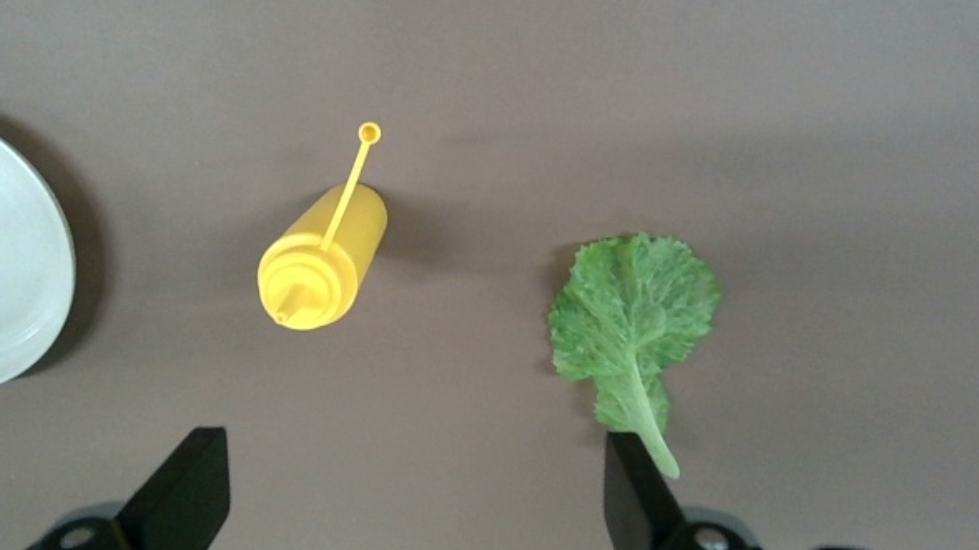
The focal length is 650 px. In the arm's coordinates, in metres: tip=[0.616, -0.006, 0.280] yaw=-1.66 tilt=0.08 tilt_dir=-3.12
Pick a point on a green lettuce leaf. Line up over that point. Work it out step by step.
Green lettuce leaf: at (632, 309)
Spot straight below the gripper: (440, 219)
Offset right in the image ≈ 0.130 m
Offset up in the image ≈ -0.061 m
Image right, in the arm's axes = (cos(yaw), sin(yaw)) = (cos(-1.66), sin(-1.66)) = (-0.089, -0.996)
Image up, in the arm's axes = (-sin(yaw), cos(yaw)) = (0.996, -0.089)
Move = offset right · image right + offset up · image up = 0.130 · (-0.089, -0.996) + (-0.061) · (0.996, -0.089) = (-0.072, -0.124) m
Goal = tip + move = (0.616, -0.006) + (-0.072, -0.124) = (0.544, -0.130) m
Distance to move = √((-0.072)² + (-0.124)²) = 0.143 m
Already lined up (within 0.02 m)? 0.143 ≥ 0.02, so no
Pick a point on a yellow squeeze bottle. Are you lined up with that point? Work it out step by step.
Yellow squeeze bottle: at (311, 271)
Spot straight below the gripper: (440, 219)
Offset right in the image ≈ -0.056 m
Offset up in the image ≈ 0.008 m (measured in the arm's xy plane; from this camera angle, the point appears below the landing spot)
Image right, in the arm's axes = (cos(yaw), sin(yaw)) = (cos(-1.66), sin(-1.66)) = (-0.089, -0.996)
Image up, in the arm's axes = (-sin(yaw), cos(yaw)) = (0.996, -0.089)
Move = offset right · image right + offset up · image up = -0.056 · (-0.089, -0.996) + 0.008 · (0.996, -0.089) = (0.013, 0.055) m
Goal = tip + move = (0.616, -0.006) + (0.013, 0.055) = (0.629, 0.049) m
Distance to move = √(0.013² + 0.055²) = 0.057 m
Lined up (within 0.02 m)? 0.057 ≥ 0.02, so no
